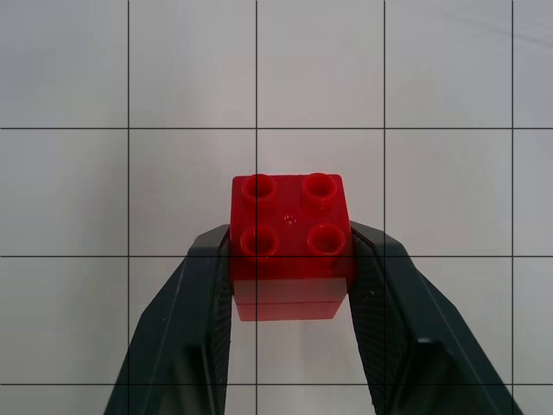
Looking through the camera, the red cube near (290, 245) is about eight centimetres away.
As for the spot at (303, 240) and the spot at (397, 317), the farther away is the spot at (303, 240).
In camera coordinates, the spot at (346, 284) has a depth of eight centimetres.
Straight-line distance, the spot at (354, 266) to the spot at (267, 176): three centimetres.
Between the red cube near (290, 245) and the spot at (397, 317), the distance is three centimetres.
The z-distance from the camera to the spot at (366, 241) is eight centimetres.
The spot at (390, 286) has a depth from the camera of six centimetres.
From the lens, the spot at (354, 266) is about eight centimetres away.
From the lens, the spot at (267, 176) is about nine centimetres away.
